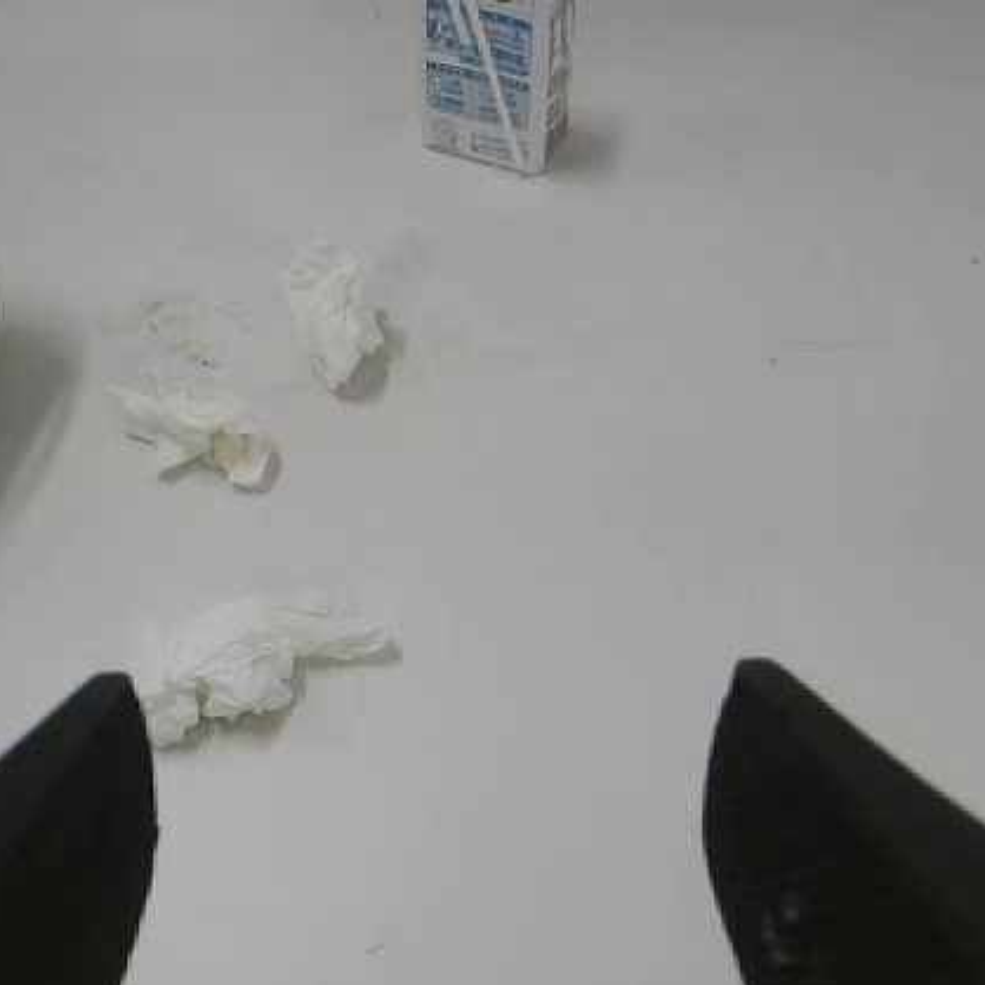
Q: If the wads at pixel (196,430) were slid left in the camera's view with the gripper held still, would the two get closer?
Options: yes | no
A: no
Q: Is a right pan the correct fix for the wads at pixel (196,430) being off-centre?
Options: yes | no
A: no
